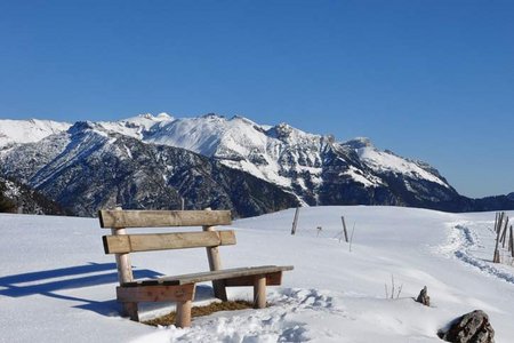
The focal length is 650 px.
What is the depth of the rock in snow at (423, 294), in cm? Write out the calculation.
Opposite edges: (424, 285), (424, 305)
True size ≈ 28.5 cm
Size in pixels = 305 − 285 = 20 px
Distance = focal length × true size / size in pixels = 650 × 28.5 / 20 = 926.2 cm
